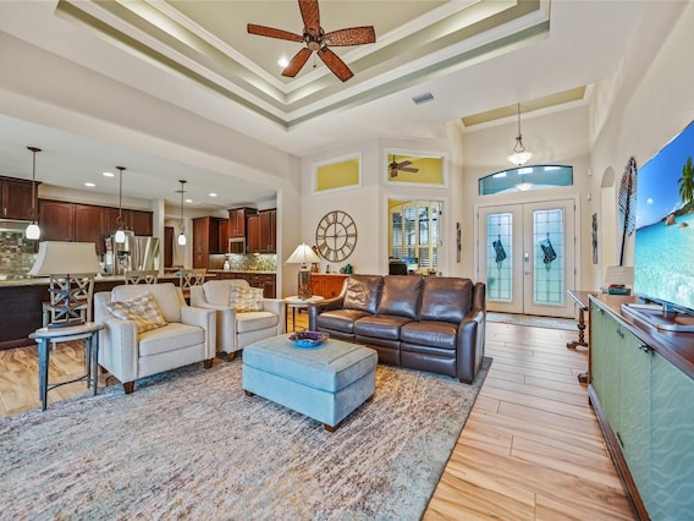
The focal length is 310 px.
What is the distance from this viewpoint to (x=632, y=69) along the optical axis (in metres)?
2.96

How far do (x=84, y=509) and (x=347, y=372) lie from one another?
144cm

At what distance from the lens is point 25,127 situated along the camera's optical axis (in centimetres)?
346

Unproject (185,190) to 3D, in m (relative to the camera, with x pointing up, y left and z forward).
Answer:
(1.46, 3.34, 6.57)

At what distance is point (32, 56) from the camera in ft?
10.7

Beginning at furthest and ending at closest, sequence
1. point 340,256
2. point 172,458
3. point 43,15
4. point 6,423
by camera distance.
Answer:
point 340,256 > point 43,15 > point 6,423 > point 172,458

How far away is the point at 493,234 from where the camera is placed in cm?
642

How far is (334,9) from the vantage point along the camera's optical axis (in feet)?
11.0

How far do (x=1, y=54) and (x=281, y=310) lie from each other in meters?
3.68

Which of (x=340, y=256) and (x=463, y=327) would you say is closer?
(x=463, y=327)

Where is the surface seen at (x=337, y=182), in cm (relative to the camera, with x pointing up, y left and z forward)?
(163, 18, 650)

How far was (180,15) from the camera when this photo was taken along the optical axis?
11.5 feet

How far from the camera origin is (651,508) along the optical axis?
3.70 ft

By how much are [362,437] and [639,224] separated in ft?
7.56

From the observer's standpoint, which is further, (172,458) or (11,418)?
(11,418)

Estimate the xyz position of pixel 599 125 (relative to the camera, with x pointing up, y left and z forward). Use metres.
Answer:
(2.08, -3.90, 4.59)

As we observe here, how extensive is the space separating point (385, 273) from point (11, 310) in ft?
17.1

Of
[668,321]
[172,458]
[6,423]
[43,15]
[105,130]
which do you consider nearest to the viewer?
[668,321]

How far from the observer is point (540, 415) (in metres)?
2.26

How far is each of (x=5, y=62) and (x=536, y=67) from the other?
5412 mm

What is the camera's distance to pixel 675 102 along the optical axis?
7.15 ft

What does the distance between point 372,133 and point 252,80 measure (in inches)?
80.8

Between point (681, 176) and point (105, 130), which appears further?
point (105, 130)
